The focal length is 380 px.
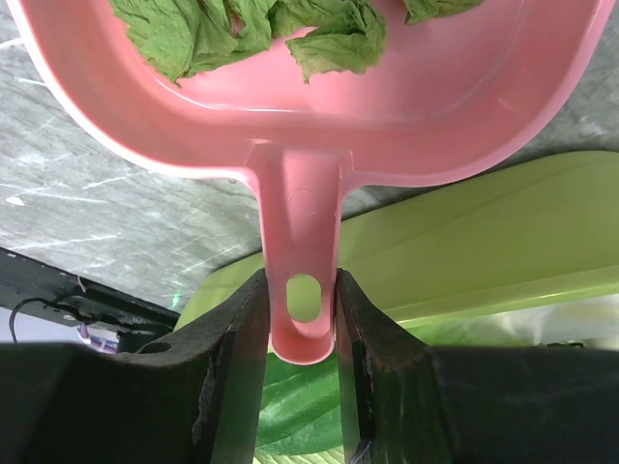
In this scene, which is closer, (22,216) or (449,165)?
(449,165)

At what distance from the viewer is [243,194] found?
215 mm

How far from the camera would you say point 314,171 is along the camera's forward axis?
0.117 meters

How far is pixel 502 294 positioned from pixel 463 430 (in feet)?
0.391

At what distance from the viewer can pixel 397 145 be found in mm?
123

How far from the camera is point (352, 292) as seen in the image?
0.374 feet

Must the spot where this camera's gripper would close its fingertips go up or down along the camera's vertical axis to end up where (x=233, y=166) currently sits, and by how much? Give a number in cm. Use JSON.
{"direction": "up", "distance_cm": 3.7}

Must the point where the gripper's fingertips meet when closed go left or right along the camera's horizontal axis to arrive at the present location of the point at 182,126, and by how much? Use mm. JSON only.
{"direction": "left", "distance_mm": 39}

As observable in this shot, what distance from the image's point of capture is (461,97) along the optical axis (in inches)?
5.02

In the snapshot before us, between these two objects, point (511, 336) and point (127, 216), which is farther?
point (127, 216)

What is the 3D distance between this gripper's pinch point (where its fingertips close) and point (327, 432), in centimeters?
7.5

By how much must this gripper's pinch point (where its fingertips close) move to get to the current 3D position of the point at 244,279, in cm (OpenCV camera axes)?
(-4.1, 1.3, 9.3)

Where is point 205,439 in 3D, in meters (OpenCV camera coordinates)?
(-0.020, 0.037, 0.066)

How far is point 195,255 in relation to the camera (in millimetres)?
276

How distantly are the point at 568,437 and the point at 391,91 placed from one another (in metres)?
0.117

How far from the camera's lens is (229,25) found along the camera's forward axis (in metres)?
0.108

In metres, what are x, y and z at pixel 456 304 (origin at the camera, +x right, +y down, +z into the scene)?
(0.052, 0.028, 0.142)

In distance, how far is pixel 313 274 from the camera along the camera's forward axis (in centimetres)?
13.4

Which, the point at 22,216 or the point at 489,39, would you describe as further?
the point at 22,216

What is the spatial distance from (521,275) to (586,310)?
1.88 inches

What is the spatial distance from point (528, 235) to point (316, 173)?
0.297 feet

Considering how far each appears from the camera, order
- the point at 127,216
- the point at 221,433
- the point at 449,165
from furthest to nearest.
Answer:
1. the point at 127,216
2. the point at 449,165
3. the point at 221,433

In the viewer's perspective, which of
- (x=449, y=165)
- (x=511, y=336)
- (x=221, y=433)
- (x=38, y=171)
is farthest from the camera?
(x=38, y=171)

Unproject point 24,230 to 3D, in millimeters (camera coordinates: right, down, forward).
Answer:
(-196, 0, 252)

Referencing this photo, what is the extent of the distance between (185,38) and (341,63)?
4.5cm

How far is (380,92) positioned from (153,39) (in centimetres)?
7.2

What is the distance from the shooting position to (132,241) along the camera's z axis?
26.0 cm
